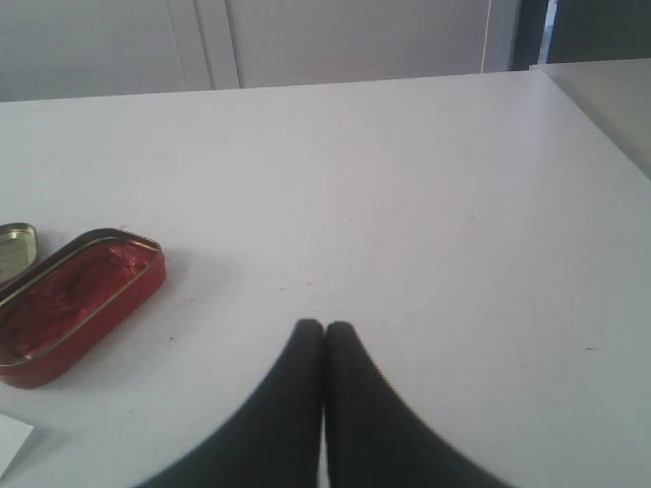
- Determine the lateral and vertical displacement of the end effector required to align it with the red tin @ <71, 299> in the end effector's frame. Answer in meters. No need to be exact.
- left 0.18m, down 0.11m
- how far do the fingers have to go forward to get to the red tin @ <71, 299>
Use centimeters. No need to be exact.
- 22cm
